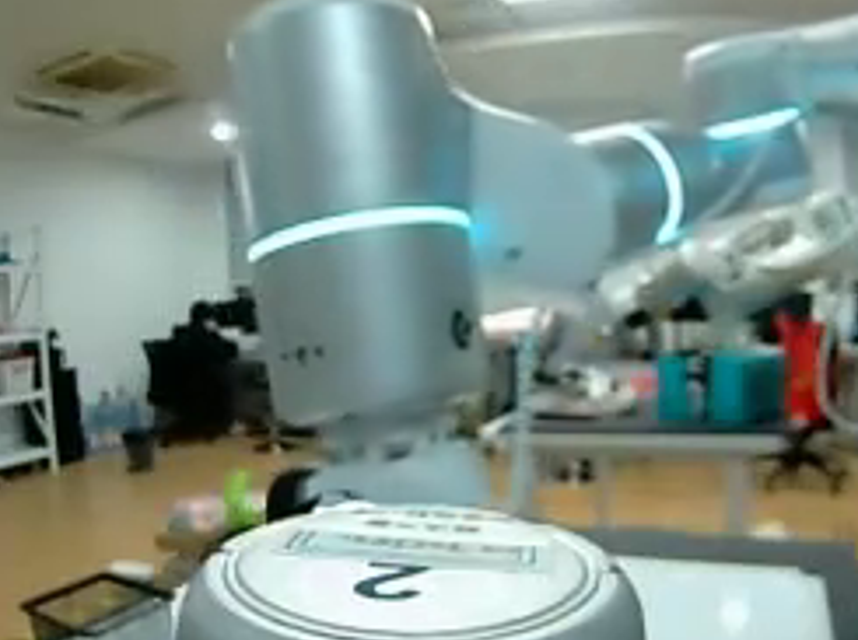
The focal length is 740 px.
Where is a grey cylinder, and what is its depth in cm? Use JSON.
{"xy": [355, 155], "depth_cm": 28.6}
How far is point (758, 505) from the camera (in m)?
3.43
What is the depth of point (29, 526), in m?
3.44
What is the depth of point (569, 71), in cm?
431.7
